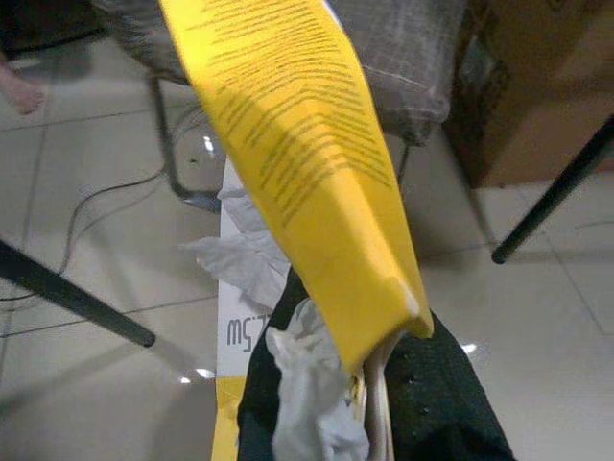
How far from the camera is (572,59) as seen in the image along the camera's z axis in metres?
0.553

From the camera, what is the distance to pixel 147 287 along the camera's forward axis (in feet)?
2.371

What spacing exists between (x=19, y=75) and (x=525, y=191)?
1207 mm

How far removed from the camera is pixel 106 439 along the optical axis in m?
0.605

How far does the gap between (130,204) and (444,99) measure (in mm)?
651

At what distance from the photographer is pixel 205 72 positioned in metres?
0.087

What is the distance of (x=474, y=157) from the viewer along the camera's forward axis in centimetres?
84.7

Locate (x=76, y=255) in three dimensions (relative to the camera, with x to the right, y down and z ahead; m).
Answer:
(-0.454, 0.050, 0.754)

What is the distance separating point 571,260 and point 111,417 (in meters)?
0.874

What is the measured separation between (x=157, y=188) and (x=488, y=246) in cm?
69.0

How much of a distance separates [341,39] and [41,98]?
3.557ft

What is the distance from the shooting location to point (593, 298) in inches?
28.79

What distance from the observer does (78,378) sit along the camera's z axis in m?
0.648

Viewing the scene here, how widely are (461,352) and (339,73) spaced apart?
0.062 m

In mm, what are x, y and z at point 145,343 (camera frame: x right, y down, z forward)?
(-276, 188, 651)

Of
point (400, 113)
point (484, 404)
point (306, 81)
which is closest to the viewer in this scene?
point (484, 404)

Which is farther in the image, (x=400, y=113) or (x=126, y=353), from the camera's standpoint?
(x=126, y=353)

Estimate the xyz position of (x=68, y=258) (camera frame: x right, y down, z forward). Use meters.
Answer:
(-0.469, 0.055, 0.752)

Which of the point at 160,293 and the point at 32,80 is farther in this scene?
the point at 32,80

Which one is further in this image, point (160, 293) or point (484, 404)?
point (160, 293)

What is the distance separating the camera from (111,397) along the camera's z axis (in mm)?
634

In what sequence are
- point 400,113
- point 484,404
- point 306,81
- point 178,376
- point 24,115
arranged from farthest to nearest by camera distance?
point 24,115 > point 178,376 > point 400,113 > point 306,81 > point 484,404

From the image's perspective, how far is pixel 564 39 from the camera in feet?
1.826
